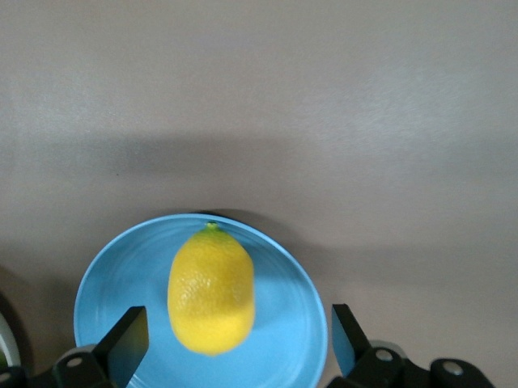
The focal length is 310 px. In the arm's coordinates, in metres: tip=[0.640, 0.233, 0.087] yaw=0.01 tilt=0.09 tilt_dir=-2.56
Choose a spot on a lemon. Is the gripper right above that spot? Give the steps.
Lemon: at (211, 307)
Going straight down, the gripper lands at: (250, 268)
Gap right in the picture ≈ -0.023 m
Gap up in the picture ≈ -0.017 m
Picture right, in the arm's axes = (cos(yaw), sin(yaw)) = (cos(0.01), sin(0.01)) = (1.000, 0.010)
Picture up, in the arm's axes = (-sin(yaw), cos(yaw)) = (-0.010, 1.000)
Move = gap right × picture right + gap up × picture up = -0.023 × (1.000, 0.010) + (-0.017) × (-0.010, 1.000) = (-0.023, -0.017) m
Target = tip + move = (0.640, 0.233) + (-0.023, -0.017) = (0.617, 0.216) m
Distance to move = √((-0.023)² + (-0.017)²) = 0.029 m
Lined up (within 0.02 m)? 0.029 ≥ 0.02, so no
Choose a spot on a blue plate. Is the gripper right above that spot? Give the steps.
Blue plate: at (283, 352)
Going straight down, the gripper lands at: (250, 268)
Gap right in the picture ≈ 0.023 m
Gap up in the picture ≈ -0.084 m
Picture right, in the arm's axes = (cos(yaw), sin(yaw)) = (cos(0.01), sin(0.01)) = (1.000, 0.010)
Picture up, in the arm's axes = (-sin(yaw), cos(yaw)) = (-0.010, 1.000)
Move = gap right × picture right + gap up × picture up = 0.023 × (1.000, 0.010) + (-0.084) × (-0.010, 1.000) = (0.024, -0.084) m
Target = tip + move = (0.640, 0.233) + (0.024, -0.084) = (0.664, 0.149) m
Distance to move = √(0.024² + (-0.084)²) = 0.087 m
Lined up (within 0.02 m)? 0.087 ≥ 0.02, so no
